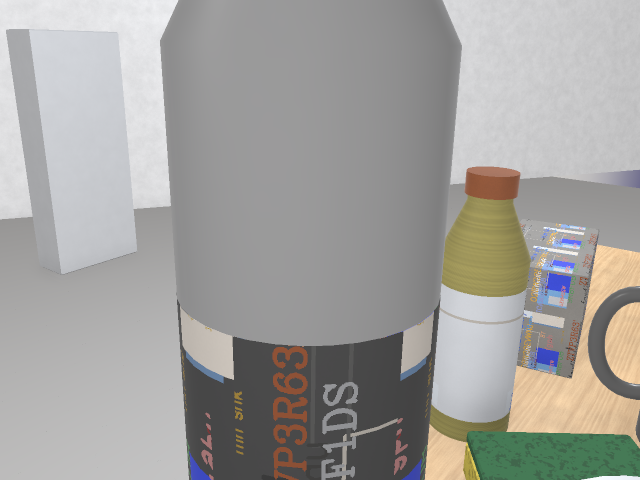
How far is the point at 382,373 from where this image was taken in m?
0.166

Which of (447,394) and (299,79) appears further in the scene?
(447,394)

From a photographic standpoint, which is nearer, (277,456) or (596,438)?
(277,456)

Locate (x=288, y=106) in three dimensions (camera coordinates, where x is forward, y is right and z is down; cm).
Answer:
(13.8, -0.7, -3.2)

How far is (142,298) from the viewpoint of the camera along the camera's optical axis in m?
2.286

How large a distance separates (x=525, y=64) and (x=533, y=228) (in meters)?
4.120

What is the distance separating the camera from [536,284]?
0.427 metres

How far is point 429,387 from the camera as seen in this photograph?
19.1 centimetres

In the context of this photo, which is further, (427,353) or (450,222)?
(450,222)

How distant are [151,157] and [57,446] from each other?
229.2cm

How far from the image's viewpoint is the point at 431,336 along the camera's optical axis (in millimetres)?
182

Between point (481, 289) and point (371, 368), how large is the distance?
0.183 meters

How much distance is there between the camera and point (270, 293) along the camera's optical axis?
0.154 m

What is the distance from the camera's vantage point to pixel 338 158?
0.142 m

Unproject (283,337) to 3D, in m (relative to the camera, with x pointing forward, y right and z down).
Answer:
(0.157, -0.010, 0.026)

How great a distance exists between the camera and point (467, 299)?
0.335 m

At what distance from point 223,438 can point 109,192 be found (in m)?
2.610
